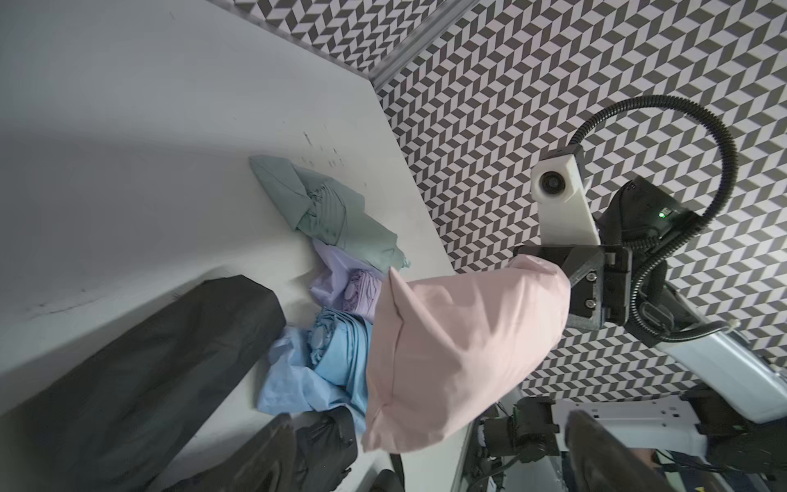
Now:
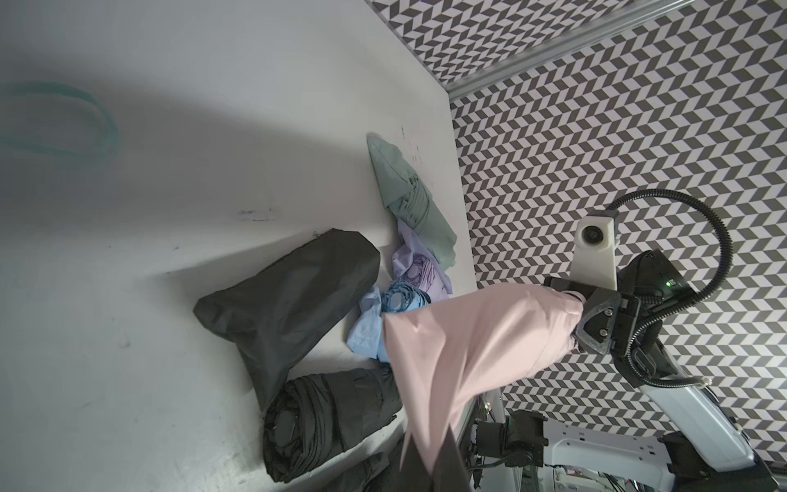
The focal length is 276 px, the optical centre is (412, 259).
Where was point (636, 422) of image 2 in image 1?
[663, 370]
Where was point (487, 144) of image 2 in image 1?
[428, 122]
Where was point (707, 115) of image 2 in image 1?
[654, 12]
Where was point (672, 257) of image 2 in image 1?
[656, 182]
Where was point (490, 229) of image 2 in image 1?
[456, 211]
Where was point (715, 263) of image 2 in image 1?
[704, 176]
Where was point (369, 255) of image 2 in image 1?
[256, 298]
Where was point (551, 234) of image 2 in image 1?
[520, 197]
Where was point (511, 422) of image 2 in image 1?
[517, 413]
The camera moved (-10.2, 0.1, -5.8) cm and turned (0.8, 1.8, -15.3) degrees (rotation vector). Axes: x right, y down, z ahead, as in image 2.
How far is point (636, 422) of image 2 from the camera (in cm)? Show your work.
Same point in image 1: (663, 370)
Lens distortion: small, but non-square pixels can throw off triangulation
Depth by eye ~ 72.7 cm
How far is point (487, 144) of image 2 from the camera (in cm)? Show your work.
Same point in image 1: (428, 122)
Lens distortion: small, but non-square pixels can throw off triangulation
Depth by eye ~ 75.7 cm
